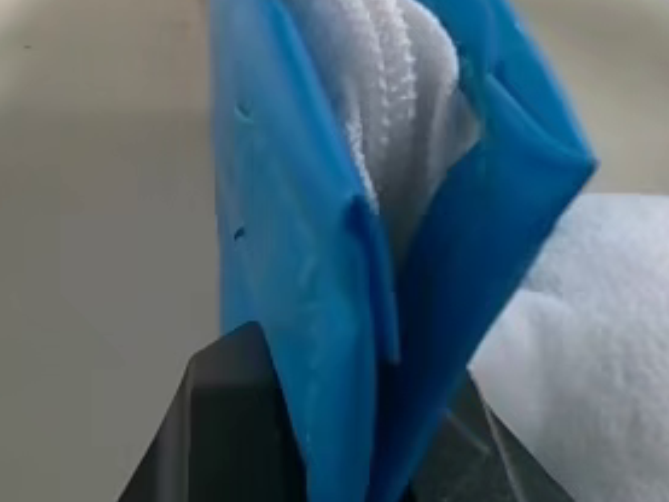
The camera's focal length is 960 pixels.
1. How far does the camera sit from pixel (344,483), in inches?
2.5
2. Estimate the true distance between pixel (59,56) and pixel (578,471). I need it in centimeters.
17.3
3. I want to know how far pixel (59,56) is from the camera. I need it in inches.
9.8
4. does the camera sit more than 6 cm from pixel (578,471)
yes
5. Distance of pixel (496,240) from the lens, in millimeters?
64
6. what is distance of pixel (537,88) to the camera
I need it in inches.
2.7
